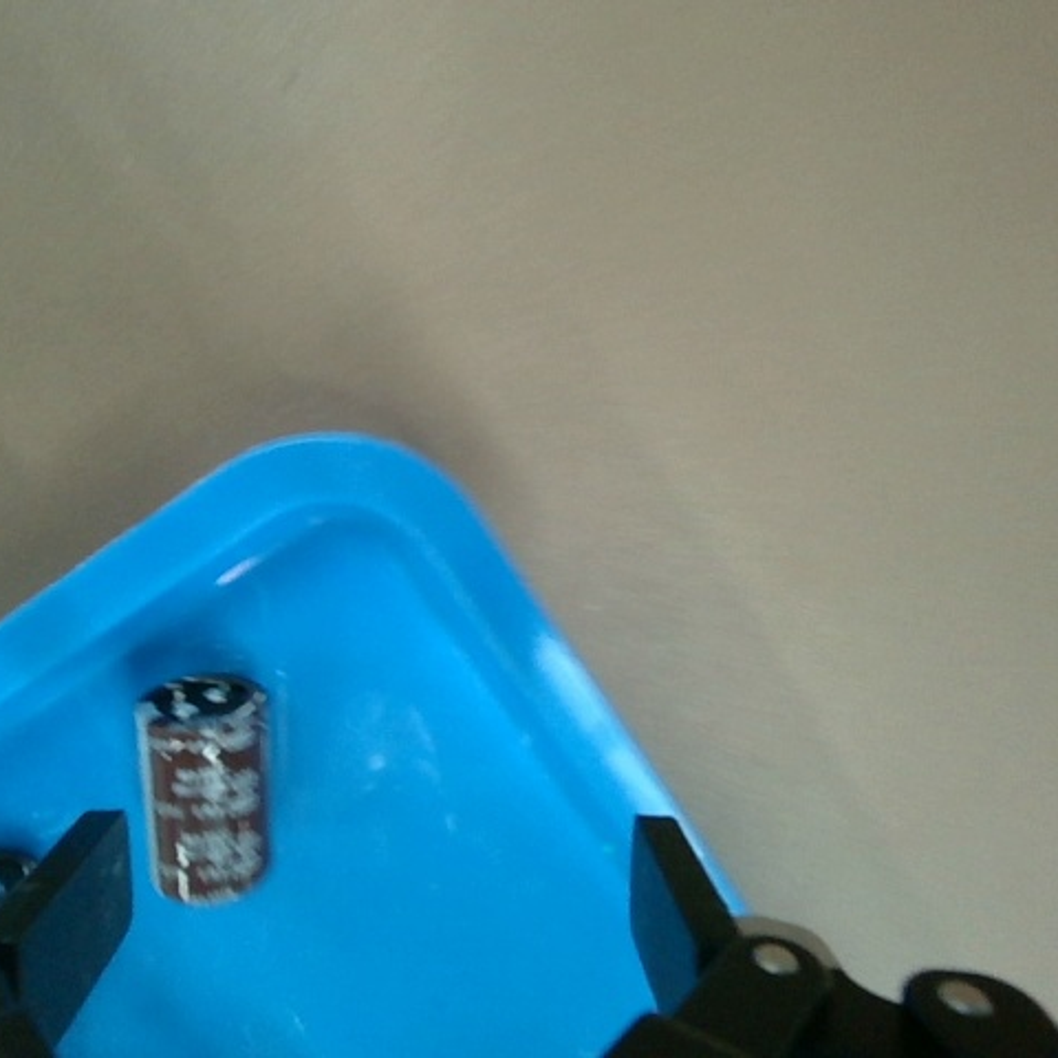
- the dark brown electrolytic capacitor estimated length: 5.3 cm.
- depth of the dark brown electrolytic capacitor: 19.3 cm.
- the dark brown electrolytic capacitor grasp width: 2.7 cm.
